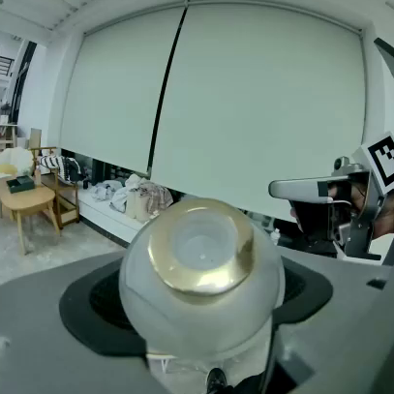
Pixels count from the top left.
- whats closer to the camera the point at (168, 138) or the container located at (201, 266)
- the container located at (201, 266)
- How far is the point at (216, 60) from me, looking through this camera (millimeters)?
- 909 mm
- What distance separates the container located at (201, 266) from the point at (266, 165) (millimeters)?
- 1142 mm
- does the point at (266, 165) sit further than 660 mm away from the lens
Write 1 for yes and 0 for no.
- 1
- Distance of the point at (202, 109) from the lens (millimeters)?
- 1064 mm
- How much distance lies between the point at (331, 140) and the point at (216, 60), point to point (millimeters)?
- 1161 mm
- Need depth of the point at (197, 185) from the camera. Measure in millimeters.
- 1248 mm
